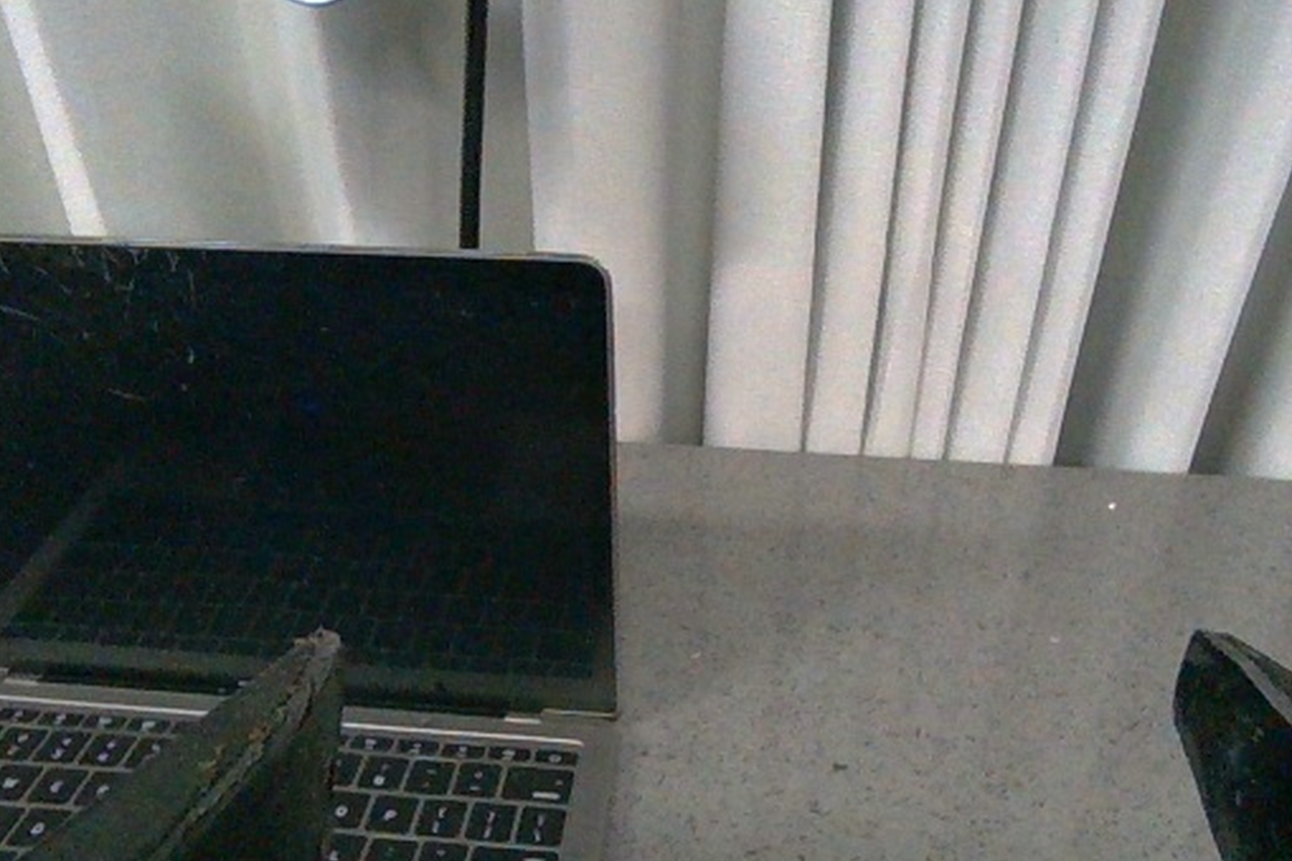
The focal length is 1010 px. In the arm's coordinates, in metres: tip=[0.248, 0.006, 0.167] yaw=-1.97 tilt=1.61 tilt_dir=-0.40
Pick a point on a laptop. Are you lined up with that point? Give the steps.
Laptop: pixel (234, 476)
Going straight down, the gripper lands: below the picture
Error right in the picture ~ -0.162 m
Error up in the picture ~ 0.233 m
Picture right, in the arm's axes = (cos(yaw), sin(yaw)) = (cos(-1.97), sin(-1.97)) = (-0.389, -0.921)
Picture up, in the arm's axes = (-sin(yaw), cos(yaw)) = (0.921, -0.389)
Move = error right * picture right + error up * picture up = -0.162 * (-0.389, -0.921) + 0.233 * (0.921, -0.389) = (0.278, 0.059) m
Target = tip + move = (0.248, 0.006) + (0.278, 0.059) = (0.526, 0.065) m
Length of the move = sqrt(0.278**2 + 0.059**2) = 0.284 m
Lined up (within 0.02 m)? 0.284 >= 0.02, so no
